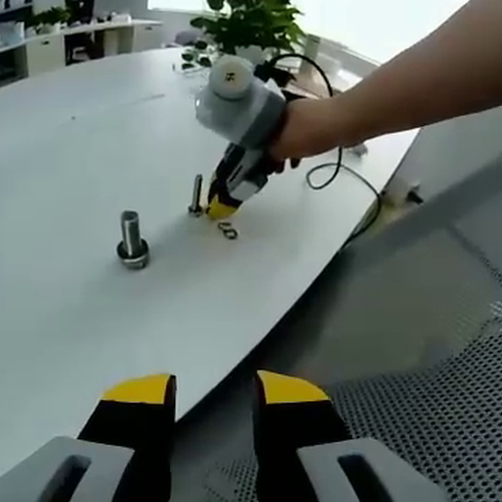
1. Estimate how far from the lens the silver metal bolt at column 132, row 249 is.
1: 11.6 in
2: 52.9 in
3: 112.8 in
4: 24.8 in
1
